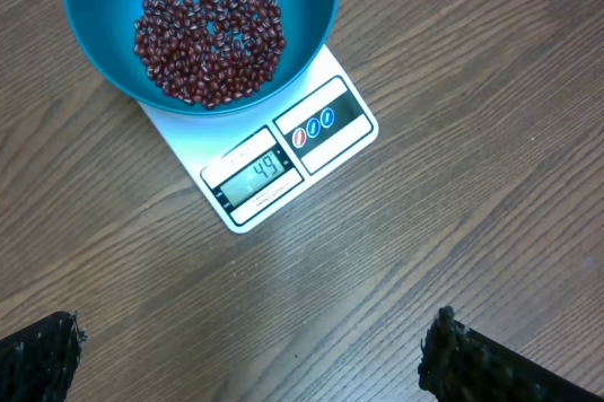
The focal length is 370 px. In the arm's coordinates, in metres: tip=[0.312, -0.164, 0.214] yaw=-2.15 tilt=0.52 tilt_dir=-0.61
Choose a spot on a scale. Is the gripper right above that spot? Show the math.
Scale: pixel (268, 169)
Where the gripper would land: (251, 259)
Offset right in the image ≈ 0.013 m
Offset up in the image ≈ 0.075 m
Image right, in the arm's axes = (cos(yaw), sin(yaw)) = (cos(-2.15), sin(-2.15)) = (-0.547, -0.837)
Image up, in the arm's axes = (-sin(yaw), cos(yaw)) = (0.837, -0.547)
Move = offset right × image right + offset up × image up = 0.013 × (-0.547, -0.837) + 0.075 × (0.837, -0.547) = (0.056, -0.052) m
Goal = tip + move = (0.312, -0.164) + (0.056, -0.052) = (0.368, -0.216) m
Length of the move = √(0.056² + (-0.052)²) = 0.076 m
Lined up (within 0.02 m)? 0.076 ≥ 0.02, so no
